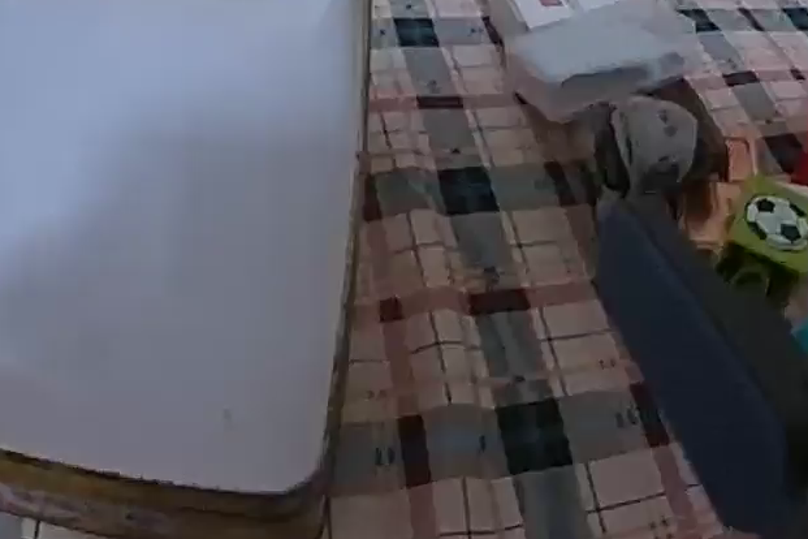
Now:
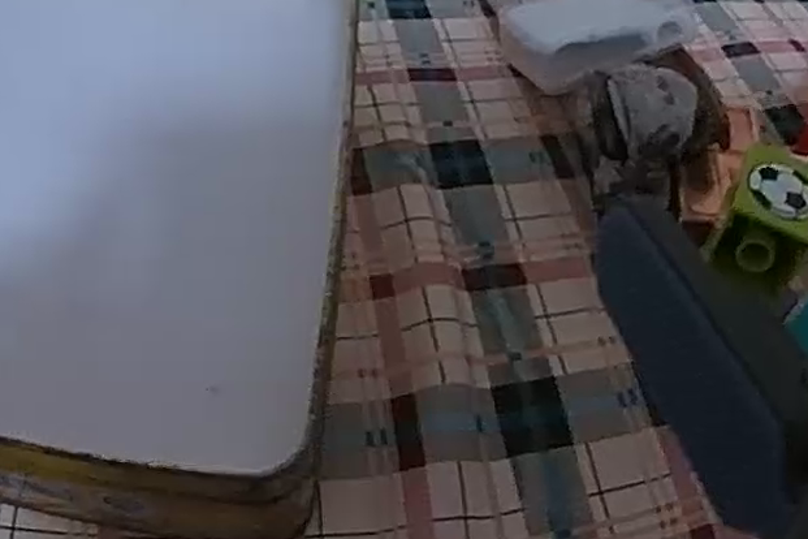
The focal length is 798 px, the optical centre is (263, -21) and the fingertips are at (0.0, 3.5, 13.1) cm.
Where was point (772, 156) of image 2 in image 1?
[768, 187]
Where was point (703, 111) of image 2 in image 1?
[703, 142]
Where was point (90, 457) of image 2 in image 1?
[114, 476]
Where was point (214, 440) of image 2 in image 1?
[230, 459]
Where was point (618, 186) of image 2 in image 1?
[619, 215]
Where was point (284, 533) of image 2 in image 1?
out of view
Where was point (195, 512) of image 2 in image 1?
[212, 527]
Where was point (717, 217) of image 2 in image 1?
[715, 245]
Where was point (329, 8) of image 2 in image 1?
[341, 34]
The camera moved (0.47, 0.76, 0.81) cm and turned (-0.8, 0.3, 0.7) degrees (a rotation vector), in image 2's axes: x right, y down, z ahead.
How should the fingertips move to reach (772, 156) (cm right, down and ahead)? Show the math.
Same point in image 1: (768, 187)
Lens distortion: too large to triangulate
Estimated depth ≈ 22.1 cm
Right of the camera ≈ 16.9 cm
Down from the camera ≈ 5.9 cm
From the fingertips = (right, down, depth) − fingertips = (16.9, 5.9, 22.1) − (0.0, 3.5, 13.1) = (16.9, 2.4, 9.0) cm
Would the fingertips close on that exact spot? no
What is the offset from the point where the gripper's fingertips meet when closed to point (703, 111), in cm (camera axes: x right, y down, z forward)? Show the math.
Same point in image 1: (703, 142)
Lens distortion: too large to triangulate
Estimated depth ≈ 25.7 cm
Right of the camera ≈ 16.1 cm
Down from the camera ≈ 4.8 cm
From the fingertips = (right, down, depth) − fingertips = (16.1, 4.8, 25.7) − (0.0, 3.5, 13.1) = (16.1, 1.3, 12.6) cm
Would the fingertips close on that exact spot? no
